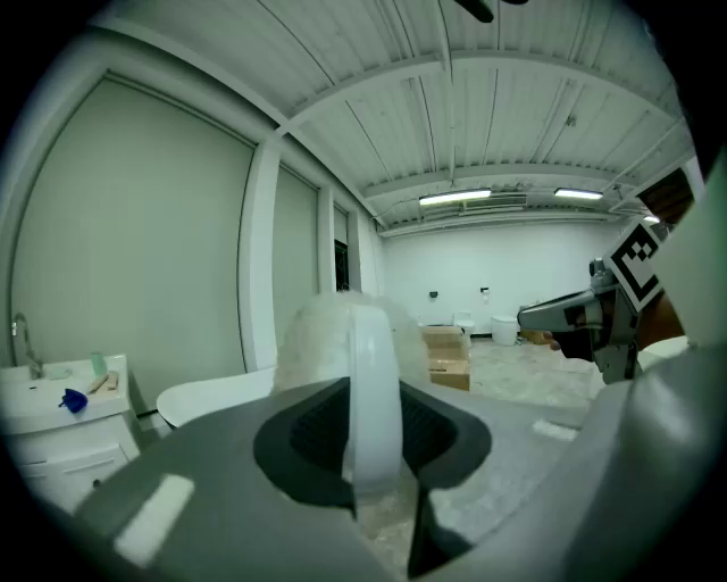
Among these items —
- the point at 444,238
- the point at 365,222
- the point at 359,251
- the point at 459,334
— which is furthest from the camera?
the point at 444,238

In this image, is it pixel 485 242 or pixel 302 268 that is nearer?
pixel 302 268

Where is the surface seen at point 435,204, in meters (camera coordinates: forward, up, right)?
(3.102, 1.817, 1.416)

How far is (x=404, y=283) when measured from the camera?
3778mm

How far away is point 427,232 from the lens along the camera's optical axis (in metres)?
3.625

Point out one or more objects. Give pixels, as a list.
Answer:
- white handle [373,392]

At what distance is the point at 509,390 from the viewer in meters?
1.281

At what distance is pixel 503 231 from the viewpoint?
3003 millimetres

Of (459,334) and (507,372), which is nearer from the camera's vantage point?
(459,334)

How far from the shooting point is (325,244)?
2013mm

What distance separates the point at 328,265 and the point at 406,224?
2.409 metres

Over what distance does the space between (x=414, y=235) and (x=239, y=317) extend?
365.6 centimetres

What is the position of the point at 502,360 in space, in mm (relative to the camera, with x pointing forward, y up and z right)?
(1983, -961, 1961)

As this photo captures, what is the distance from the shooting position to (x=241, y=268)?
1.135 meters

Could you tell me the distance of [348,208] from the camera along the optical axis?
2667 mm

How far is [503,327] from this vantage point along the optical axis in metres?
2.554

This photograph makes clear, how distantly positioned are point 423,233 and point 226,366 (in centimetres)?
400.7

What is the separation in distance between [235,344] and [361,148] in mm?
2428
